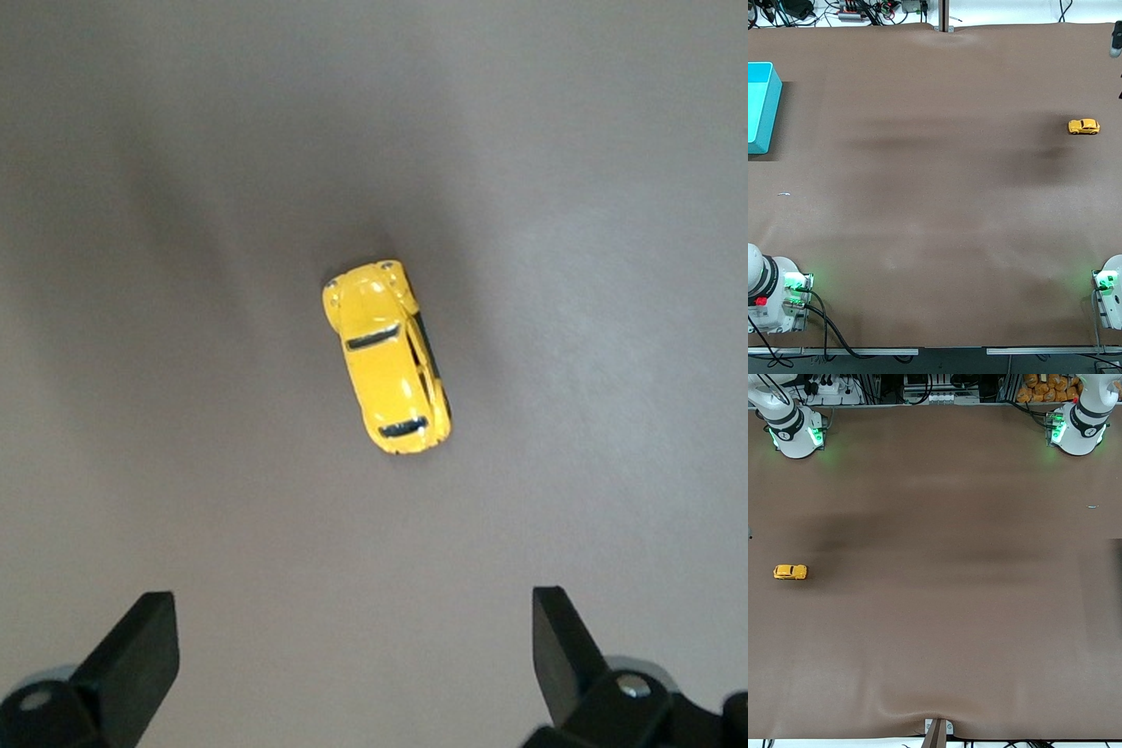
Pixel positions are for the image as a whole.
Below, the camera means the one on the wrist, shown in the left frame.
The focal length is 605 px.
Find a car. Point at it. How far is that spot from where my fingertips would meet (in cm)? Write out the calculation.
Where the fingertips would meet: pixel (356, 596), depth ≈ 16.4 cm
Car: pixel (390, 355), depth ≈ 29.7 cm
Ahead = object depth − fingertip depth = 29.7 − 16.4 = 13.3 cm
Right of the fingertips ≈ 0.8 cm
Down from the fingertips ≈ -7.0 cm
Straight-line distance = √(ahead² + right² + down²) = √(13.3² + 0.8² + (-7.0)²) = 15.1 cm
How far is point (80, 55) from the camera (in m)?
0.333
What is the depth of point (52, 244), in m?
0.355
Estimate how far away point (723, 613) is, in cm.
33.1
